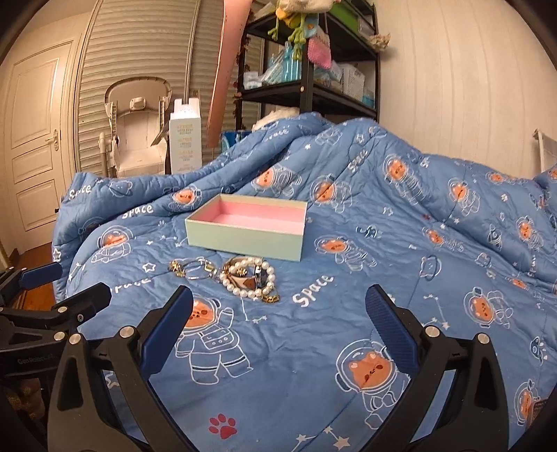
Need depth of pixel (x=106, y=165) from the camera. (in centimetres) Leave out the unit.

100.0

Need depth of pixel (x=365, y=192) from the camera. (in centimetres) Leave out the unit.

49.0

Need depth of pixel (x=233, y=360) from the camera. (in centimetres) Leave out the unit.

16.4

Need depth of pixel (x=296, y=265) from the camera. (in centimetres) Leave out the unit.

32.2

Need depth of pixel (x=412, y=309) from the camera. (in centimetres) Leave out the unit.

22.9

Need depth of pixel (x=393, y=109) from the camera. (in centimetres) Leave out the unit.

113.1

